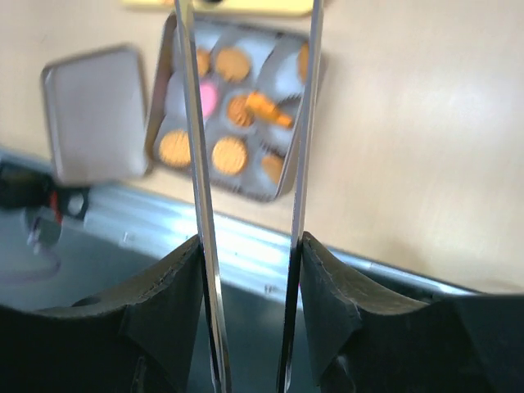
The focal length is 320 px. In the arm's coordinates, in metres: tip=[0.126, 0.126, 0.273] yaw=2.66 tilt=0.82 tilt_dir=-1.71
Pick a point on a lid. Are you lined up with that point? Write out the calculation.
Lid: pixel (93, 97)
Spot straight below the gripper: (331, 191)
Gap right in the image ≈ -0.349 m
Gap up in the image ≈ 0.135 m
Image right, in the arm's axes = (cos(yaw), sin(yaw)) = (cos(2.66), sin(2.66)) = (-0.886, 0.463)
Image up, in the arm's axes = (-sin(yaw), cos(yaw)) = (-0.463, -0.886)
Move = gap right · image right + gap up · image up = -0.349 · (-0.886, 0.463) + 0.135 · (-0.463, -0.886) = (0.247, -0.281) m
Goal = tip + move = (0.126, 0.126) + (0.247, -0.281) = (0.373, -0.155) m
Distance to move = √(0.247² + (-0.281)²) = 0.374 m
Lined up (within 0.02 m)? 0.374 ≥ 0.02, so no
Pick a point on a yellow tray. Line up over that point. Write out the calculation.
Yellow tray: pixel (290, 11)
Spot straight below the gripper: (331, 191)
Gap right in the image ≈ -0.046 m
Gap up in the image ≈ 0.204 m
Image right, in the arm's axes = (cos(yaw), sin(yaw)) = (cos(2.66), sin(2.66)) = (-0.886, 0.463)
Image up, in the arm's axes = (-sin(yaw), cos(yaw)) = (-0.463, -0.886)
Move = gap right · image right + gap up · image up = -0.046 · (-0.886, 0.463) + 0.204 · (-0.463, -0.886) = (-0.054, -0.202) m
Goal = tip + move = (0.126, 0.126) + (-0.054, -0.202) = (0.072, -0.076) m
Distance to move = √((-0.054)² + (-0.202)²) = 0.209 m
Already lined up (within 0.02 m)? 0.209 ≥ 0.02, so no
